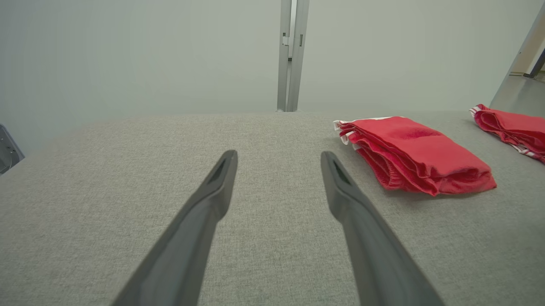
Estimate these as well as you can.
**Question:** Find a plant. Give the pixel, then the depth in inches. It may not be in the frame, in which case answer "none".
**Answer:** none

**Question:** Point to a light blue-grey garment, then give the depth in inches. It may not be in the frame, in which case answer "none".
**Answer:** none

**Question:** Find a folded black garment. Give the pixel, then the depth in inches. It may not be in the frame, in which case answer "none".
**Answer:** none

